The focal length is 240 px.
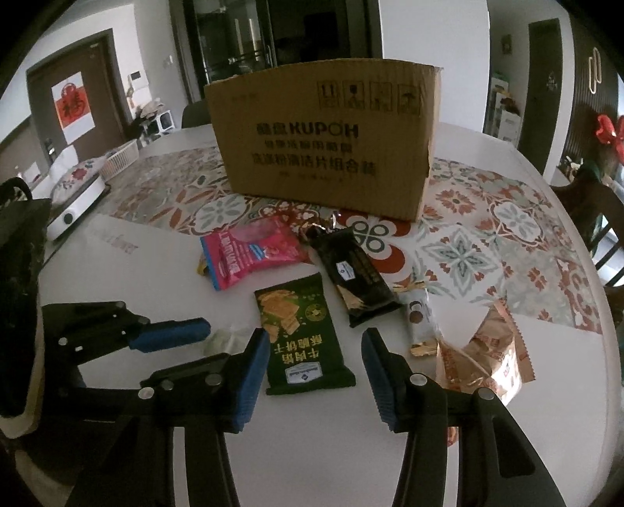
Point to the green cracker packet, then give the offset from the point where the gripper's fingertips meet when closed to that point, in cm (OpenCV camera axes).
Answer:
(300, 331), offset (-1.1, 0.3, 1.8)

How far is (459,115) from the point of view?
0.959 metres

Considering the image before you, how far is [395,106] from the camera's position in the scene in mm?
142

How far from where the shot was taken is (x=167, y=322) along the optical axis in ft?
0.446

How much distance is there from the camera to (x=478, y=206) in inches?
9.37

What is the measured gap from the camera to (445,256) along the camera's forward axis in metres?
0.192

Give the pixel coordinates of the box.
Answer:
(327, 140)

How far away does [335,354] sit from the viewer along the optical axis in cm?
13.5

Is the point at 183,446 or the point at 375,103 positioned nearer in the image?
the point at 183,446

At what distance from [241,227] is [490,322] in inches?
7.96

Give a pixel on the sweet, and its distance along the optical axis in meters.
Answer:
(226, 339), 0.150 meters

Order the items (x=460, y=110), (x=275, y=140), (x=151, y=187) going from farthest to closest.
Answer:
(x=460, y=110) → (x=151, y=187) → (x=275, y=140)

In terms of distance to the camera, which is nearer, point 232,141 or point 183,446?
point 183,446

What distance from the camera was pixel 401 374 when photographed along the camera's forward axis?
3.11 inches

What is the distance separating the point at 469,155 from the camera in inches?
13.52

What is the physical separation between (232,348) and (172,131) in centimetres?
234.3

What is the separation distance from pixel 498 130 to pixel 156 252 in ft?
12.213

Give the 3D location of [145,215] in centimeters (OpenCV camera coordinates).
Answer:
(-27.6, -8.6, 31.1)

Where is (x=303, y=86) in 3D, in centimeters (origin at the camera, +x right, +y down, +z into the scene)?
(-1.0, -14.9, 15.5)

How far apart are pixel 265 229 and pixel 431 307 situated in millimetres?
150

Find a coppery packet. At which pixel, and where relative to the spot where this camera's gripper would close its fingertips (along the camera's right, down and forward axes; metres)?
(483, 351), offset (0.089, 0.008, -0.029)
